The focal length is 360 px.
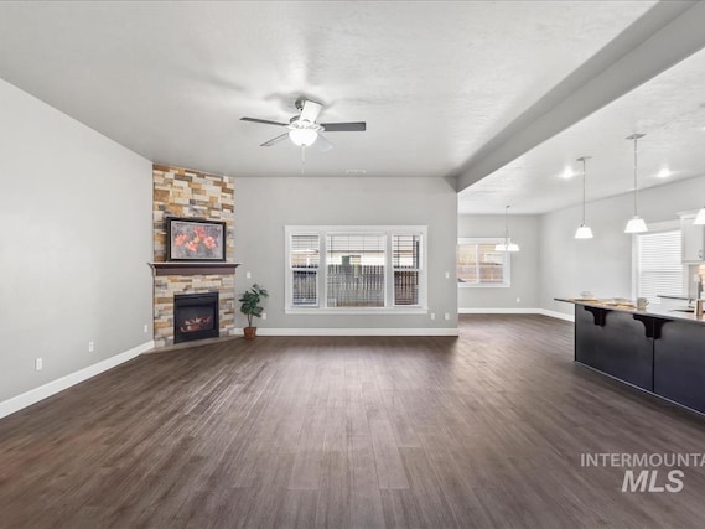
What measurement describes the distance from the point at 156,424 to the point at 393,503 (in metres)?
2.20

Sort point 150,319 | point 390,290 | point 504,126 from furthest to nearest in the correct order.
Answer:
point 390,290 > point 150,319 > point 504,126

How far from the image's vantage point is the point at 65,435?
2.88m

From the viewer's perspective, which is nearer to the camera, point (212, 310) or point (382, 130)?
point (382, 130)

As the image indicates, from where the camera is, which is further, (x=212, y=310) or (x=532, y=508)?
(x=212, y=310)

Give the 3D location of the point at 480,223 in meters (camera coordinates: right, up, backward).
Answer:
(3.67, 1.19, -10.58)

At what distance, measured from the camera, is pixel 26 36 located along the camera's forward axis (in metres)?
2.63

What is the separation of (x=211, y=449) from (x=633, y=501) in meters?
2.81

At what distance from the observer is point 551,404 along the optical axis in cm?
373

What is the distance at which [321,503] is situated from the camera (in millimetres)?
2131

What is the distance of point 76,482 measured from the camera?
2255 mm

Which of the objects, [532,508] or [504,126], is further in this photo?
[504,126]

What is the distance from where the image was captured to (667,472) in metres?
2.55

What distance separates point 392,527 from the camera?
1957 millimetres

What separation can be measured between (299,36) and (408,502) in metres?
3.26

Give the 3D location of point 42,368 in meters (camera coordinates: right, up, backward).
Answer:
(-3.30, -1.11, -3.67)

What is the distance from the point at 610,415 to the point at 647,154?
3536 mm

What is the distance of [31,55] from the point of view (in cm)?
286

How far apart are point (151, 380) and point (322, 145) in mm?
3534

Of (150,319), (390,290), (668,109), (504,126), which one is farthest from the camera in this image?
(390,290)

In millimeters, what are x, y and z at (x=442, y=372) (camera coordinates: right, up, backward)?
(1178, -1417, -4778)

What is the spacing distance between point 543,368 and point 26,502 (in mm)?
5437

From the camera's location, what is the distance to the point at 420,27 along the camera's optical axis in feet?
8.59
